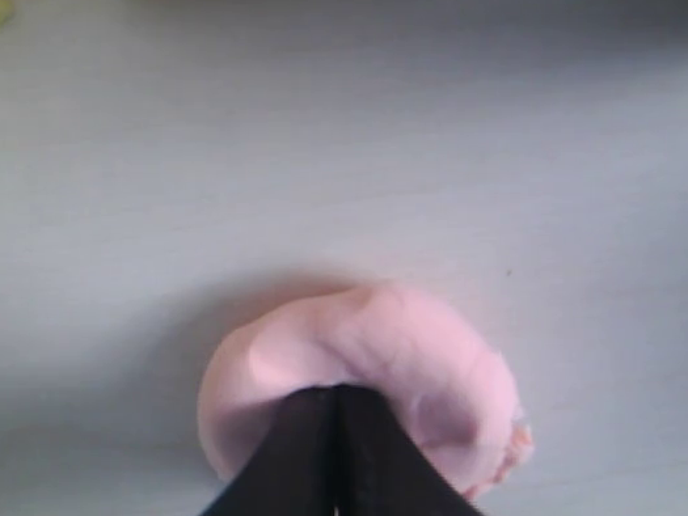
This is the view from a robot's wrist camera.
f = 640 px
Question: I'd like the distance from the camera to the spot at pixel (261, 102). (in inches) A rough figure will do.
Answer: 4in.

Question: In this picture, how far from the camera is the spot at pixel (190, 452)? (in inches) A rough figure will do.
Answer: That's 5in.

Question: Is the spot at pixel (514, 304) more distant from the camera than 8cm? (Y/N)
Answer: Y

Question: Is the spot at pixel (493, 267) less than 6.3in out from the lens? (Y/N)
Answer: Y

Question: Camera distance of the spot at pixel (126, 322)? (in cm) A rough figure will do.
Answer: Around 11cm.

